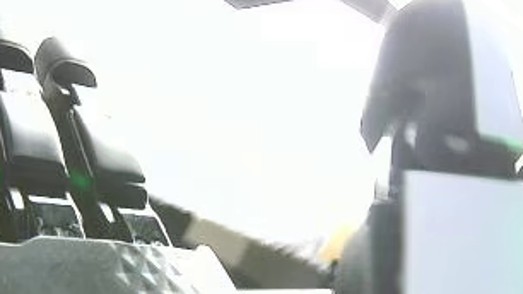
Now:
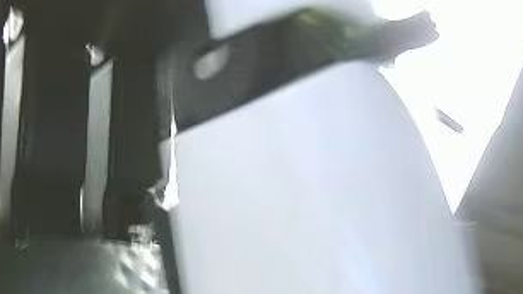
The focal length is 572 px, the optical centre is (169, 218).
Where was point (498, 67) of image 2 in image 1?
out of view
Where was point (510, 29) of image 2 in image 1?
out of view
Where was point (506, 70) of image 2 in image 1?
out of view
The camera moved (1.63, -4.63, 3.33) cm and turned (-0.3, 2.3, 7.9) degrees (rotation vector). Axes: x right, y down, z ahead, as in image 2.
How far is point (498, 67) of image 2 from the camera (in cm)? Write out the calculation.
In image 1: out of view, so can't triangulate
Estimated depth ≈ 74.7 cm
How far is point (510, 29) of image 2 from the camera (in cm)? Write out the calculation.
In image 1: out of view, so can't triangulate
Estimated depth ≈ 74.1 cm
